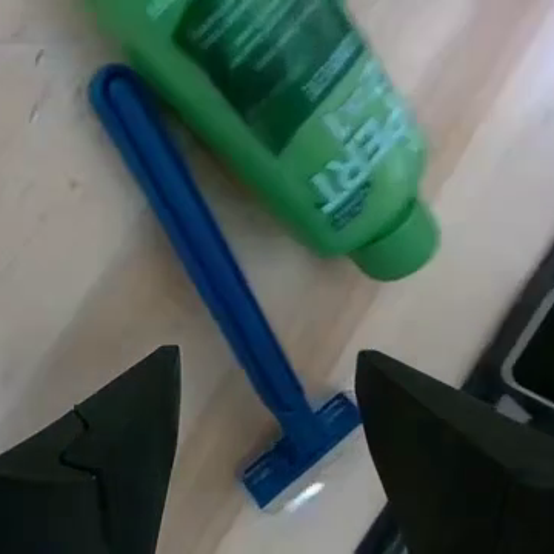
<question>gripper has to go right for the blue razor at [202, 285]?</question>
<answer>Nope.</answer>
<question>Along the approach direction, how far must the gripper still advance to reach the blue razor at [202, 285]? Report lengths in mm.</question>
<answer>6 millimeters.</answer>
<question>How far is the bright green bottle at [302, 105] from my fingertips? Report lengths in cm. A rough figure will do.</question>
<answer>5 centimeters.</answer>
